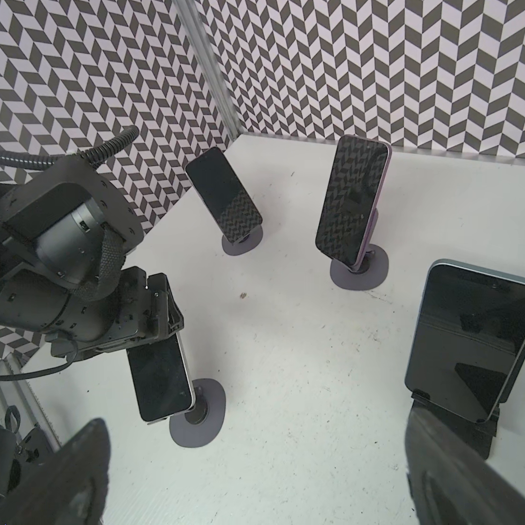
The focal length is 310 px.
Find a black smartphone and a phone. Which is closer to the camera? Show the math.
Black smartphone: at (361, 155), depth ≈ 37.0 cm
Phone: at (478, 306), depth ≈ 24.1 cm
Comparison: 24.1 < 37.0
Closer: phone
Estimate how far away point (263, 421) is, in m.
0.390
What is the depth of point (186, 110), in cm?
76.5
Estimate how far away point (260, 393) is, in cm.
41.3
